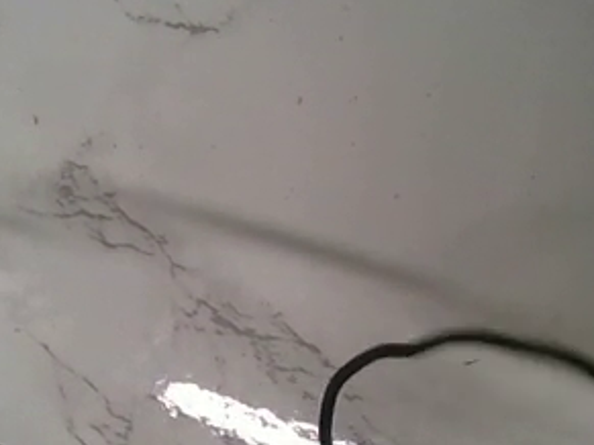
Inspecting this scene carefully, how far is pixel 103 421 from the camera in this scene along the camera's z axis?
0.528 feet

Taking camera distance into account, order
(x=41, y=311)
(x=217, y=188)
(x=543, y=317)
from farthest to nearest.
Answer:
(x=41, y=311) > (x=217, y=188) > (x=543, y=317)

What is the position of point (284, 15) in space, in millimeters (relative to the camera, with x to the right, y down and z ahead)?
(-2, -33, 133)

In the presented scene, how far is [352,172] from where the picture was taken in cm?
13.1

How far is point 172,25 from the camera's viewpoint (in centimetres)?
14.2

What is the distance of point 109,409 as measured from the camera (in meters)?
0.160

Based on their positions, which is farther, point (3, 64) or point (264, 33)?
point (3, 64)

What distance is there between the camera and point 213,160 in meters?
0.142

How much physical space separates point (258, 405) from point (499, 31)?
75mm

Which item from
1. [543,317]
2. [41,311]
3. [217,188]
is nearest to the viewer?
[543,317]

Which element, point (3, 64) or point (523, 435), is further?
point (3, 64)

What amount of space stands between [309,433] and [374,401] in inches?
0.57

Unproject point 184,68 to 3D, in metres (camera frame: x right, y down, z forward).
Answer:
(-0.020, -0.026, 0.142)

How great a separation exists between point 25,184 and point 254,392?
0.063 meters

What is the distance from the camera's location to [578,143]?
0.116 meters

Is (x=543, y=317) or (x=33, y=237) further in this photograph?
(x=33, y=237)

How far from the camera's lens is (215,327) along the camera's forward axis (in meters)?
0.146

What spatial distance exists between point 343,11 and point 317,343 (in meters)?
0.054

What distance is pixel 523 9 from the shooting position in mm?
117

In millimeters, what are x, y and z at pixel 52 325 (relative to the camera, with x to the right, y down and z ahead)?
(-50, 21, 163)

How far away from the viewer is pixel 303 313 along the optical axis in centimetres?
13.8

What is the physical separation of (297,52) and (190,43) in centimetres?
2.0

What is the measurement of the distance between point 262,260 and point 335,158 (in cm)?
2.2
